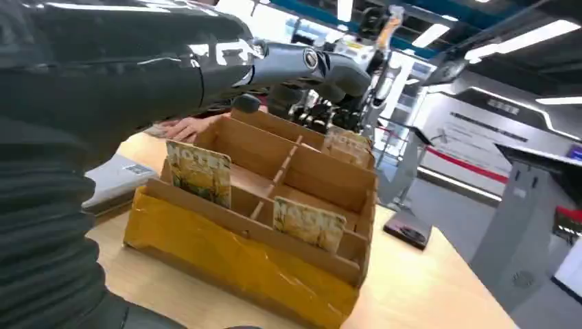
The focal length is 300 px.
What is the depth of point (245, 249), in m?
0.227
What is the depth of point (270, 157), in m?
0.330
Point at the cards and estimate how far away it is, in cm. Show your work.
Position in the image: (200, 173)
Edges: (167, 164), (230, 182)
Size in the image = sqrt((230 - 167)^2 + (182 - 164)^2) = 66 px
Real size ≈ 5.4 cm
Depth = focal length * real size / size in the image = 300 * 5.4 / 66 = 24.5 cm
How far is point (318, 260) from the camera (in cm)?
21.8
